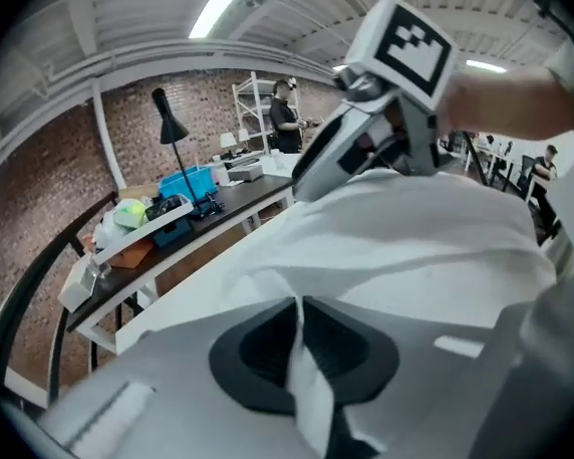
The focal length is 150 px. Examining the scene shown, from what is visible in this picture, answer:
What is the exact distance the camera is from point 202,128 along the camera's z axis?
6.629 feet

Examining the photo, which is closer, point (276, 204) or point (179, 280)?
point (179, 280)

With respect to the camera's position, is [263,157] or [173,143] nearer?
[173,143]

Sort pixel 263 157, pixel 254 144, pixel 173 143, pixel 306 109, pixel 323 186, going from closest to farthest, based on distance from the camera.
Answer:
pixel 323 186 → pixel 173 143 → pixel 263 157 → pixel 254 144 → pixel 306 109

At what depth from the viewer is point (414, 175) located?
12.3 cm

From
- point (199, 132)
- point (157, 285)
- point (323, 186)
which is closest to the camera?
point (323, 186)

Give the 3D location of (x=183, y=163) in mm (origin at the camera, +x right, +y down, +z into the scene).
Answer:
(-1646, -1031, 2029)

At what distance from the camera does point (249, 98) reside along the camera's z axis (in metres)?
2.30

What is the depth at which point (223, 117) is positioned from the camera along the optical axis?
2172 mm

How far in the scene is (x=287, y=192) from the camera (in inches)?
30.16

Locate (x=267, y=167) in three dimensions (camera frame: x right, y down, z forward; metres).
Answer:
(-0.133, -0.416, 0.969)

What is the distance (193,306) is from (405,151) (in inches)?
15.56

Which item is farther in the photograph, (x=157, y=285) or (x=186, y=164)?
(x=186, y=164)

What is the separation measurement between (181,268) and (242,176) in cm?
133.4

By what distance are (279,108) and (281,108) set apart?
0.082 ft

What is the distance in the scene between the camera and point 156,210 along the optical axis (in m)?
0.43

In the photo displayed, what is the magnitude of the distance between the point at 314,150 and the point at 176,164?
2.67 m

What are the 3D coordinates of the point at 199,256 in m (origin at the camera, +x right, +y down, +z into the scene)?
(-1.007, 0.314, 1.610)

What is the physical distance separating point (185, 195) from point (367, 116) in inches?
34.35

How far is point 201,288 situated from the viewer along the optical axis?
0.954ft

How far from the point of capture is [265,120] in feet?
7.99

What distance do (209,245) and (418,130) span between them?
6.541ft

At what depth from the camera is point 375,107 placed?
0.281 feet
